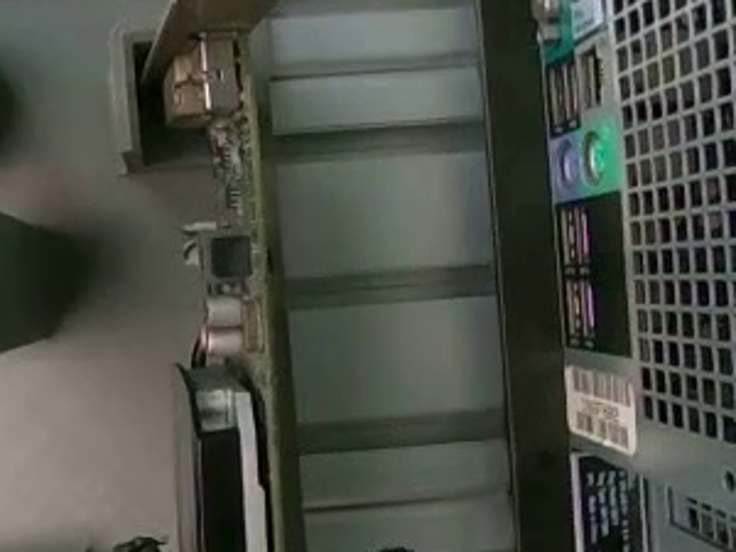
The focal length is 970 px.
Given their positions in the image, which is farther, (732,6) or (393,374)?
(393,374)

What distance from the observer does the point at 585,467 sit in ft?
0.846

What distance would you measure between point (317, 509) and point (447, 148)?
4.10 inches

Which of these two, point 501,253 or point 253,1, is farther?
point 501,253

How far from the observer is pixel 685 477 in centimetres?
20.1

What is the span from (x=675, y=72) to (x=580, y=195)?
0.050 metres

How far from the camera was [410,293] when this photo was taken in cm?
26.8

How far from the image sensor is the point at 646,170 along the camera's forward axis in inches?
8.33

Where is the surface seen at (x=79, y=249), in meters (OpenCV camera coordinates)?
(-0.076, -0.007, 0.248)

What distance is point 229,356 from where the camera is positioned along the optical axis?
0.611ft

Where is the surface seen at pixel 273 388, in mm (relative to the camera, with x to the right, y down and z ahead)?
(-18, 21, 182)

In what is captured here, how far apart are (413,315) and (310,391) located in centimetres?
3.5

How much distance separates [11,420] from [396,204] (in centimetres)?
11.9

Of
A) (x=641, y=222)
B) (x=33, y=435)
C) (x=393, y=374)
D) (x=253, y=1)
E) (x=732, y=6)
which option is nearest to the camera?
(x=253, y=1)

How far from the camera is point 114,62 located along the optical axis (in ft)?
0.709

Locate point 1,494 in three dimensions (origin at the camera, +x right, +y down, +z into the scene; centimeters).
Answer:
(-9.7, 5.8, 24.3)

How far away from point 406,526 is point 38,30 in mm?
166

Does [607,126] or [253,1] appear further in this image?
[607,126]

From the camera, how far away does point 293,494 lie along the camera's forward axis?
0.255m

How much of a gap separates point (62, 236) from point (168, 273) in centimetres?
3.0

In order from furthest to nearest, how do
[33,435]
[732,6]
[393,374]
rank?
[393,374] > [33,435] > [732,6]

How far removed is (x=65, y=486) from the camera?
9.71 inches

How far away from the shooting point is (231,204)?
196 mm
